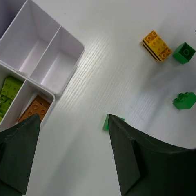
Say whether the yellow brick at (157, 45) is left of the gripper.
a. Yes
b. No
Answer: b.
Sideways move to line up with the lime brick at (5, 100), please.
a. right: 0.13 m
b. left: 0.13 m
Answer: b.
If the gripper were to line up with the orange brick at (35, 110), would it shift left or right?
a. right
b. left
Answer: b.
